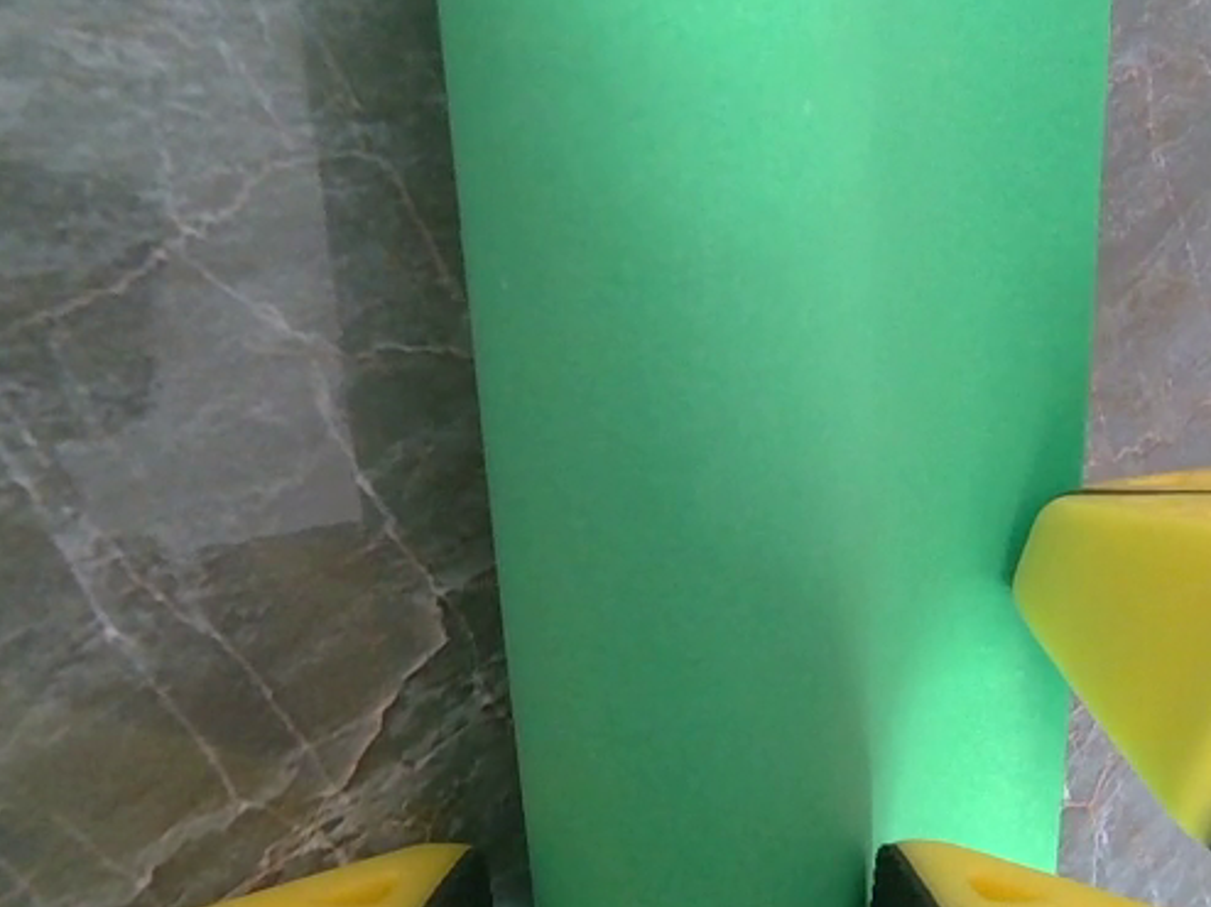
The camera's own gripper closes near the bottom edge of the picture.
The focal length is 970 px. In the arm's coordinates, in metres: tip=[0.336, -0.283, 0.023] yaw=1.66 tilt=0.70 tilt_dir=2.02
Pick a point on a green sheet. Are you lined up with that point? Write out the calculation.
Green sheet: pixel (778, 180)
Going straight down, the gripper lands at: (677, 883)
Error right in the image ≈ 0.004 m
Error up in the image ≈ 0.064 m
Image right, in the arm's axes = (cos(yaw), sin(yaw)) = (cos(1.66), sin(1.66)) = (-0.089, 0.996)
Image up, in the arm's axes = (-sin(yaw), cos(yaw)) = (-0.996, -0.089)
Move = error right × image right + error up × image up = 0.004 × (-0.089, 0.996) + 0.064 × (-0.996, -0.089) = (-0.064, -0.002) m
Target = tip + move = (0.336, -0.283) + (-0.064, -0.002) = (0.272, -0.285) m
Distance to move = √((-0.064)² + (-0.002)²) = 0.064 m
Lined up (within 0.02 m)? 0.064 ≥ 0.02, so no
